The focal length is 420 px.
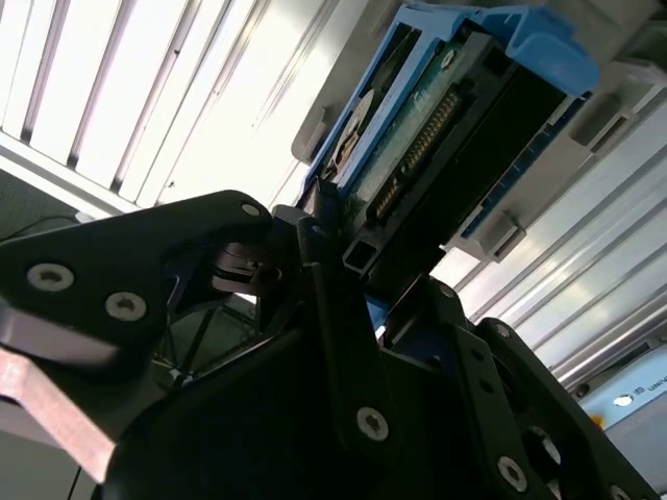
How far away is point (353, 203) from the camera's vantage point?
0.13 metres

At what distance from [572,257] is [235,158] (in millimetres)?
320

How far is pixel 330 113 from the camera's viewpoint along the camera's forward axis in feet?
1.04

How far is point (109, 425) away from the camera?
2.33 inches

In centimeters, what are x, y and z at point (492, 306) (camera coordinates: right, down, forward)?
(16.2, 5.9, 41.7)

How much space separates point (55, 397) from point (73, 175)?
366 millimetres

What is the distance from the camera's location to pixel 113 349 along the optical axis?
61 mm

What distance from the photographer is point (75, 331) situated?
0.197ft

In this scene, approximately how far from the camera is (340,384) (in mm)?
69

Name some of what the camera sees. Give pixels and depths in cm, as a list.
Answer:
- disk (438,116): 10.3 cm

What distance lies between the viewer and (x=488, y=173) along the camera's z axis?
105 mm

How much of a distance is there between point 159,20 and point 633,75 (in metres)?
0.34

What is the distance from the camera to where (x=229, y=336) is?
5.004 ft

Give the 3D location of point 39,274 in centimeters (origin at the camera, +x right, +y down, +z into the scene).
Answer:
(-4.6, 0.4, 6.5)

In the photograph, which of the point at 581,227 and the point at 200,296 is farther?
the point at 581,227

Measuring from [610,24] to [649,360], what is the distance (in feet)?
1.02

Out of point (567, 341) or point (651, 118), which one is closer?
point (651, 118)

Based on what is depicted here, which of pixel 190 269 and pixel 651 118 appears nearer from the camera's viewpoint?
pixel 190 269
